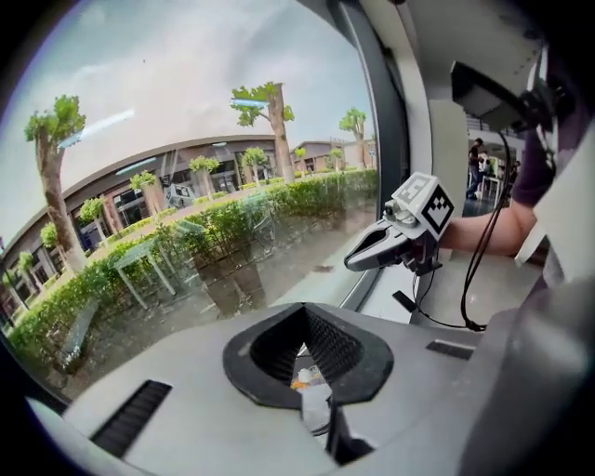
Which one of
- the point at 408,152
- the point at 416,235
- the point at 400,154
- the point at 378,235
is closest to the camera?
the point at 416,235

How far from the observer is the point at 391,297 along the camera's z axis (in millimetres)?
667

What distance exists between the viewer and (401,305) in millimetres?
605

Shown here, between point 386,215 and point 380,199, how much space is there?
622mm

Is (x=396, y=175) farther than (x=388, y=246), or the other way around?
(x=396, y=175)

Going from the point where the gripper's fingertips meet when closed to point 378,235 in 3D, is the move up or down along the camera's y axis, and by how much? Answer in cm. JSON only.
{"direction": "up", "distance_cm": 5.6}

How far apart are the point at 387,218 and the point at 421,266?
0.340 ft

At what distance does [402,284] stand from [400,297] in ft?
0.328

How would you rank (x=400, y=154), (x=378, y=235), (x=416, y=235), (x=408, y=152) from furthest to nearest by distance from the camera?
1. (x=408, y=152)
2. (x=400, y=154)
3. (x=378, y=235)
4. (x=416, y=235)

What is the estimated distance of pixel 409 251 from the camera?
185 millimetres

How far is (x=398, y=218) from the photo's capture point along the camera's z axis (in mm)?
195

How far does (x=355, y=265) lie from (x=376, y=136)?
0.764m

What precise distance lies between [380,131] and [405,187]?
2.112 ft

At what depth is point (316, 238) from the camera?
0.523m

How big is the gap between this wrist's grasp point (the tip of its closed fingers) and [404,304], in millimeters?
795

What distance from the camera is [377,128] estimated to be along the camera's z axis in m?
0.571

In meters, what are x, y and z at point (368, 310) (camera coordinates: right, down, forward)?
(0.352, 0.380, 0.632)

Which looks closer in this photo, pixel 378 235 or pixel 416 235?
pixel 416 235

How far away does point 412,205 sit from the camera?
162 mm

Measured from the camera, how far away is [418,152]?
1000mm

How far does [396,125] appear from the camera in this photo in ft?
1.674

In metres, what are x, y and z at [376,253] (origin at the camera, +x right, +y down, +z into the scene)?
(0.115, 0.024, 0.194)

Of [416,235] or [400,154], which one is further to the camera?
[400,154]

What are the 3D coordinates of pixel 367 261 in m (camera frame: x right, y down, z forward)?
(0.103, 0.038, 0.200)

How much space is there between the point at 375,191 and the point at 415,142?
1001mm

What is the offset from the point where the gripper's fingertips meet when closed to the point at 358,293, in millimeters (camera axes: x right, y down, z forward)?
(310, 254, 594)
